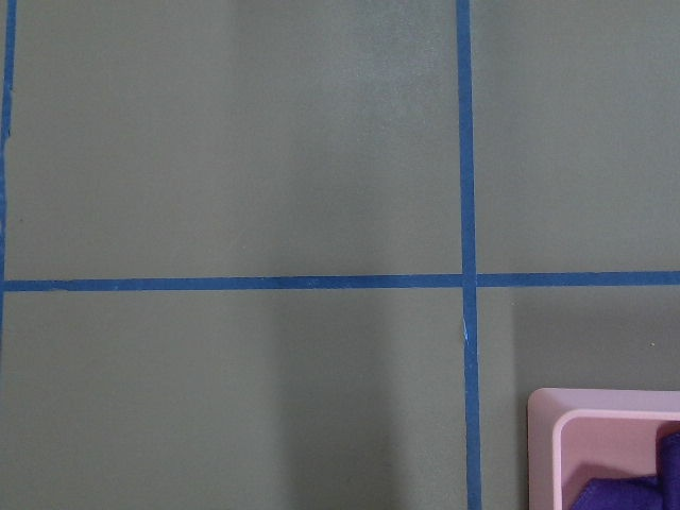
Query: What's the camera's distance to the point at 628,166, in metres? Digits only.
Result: 0.361
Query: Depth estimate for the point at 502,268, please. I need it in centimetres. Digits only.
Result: 37.0
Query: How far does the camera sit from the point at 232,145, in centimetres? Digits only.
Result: 40.7
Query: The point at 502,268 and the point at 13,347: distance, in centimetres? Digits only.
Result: 41.6
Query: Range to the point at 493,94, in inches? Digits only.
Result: 14.9
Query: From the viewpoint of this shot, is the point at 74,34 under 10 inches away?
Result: No
